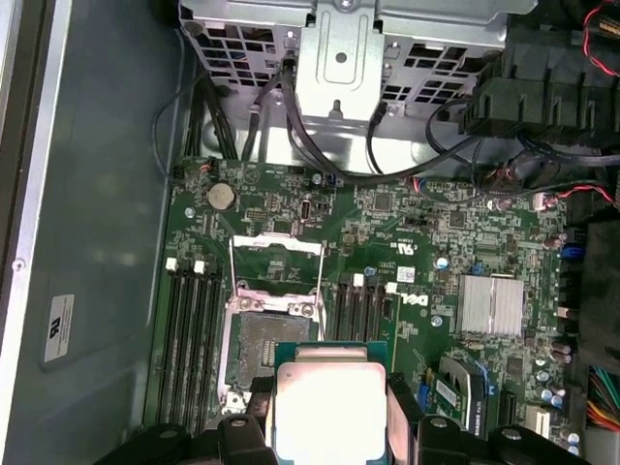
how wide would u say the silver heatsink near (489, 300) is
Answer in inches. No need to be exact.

about 2 in

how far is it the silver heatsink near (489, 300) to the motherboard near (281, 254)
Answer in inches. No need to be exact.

about 6 in

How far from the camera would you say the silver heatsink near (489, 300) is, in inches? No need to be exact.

about 11 in

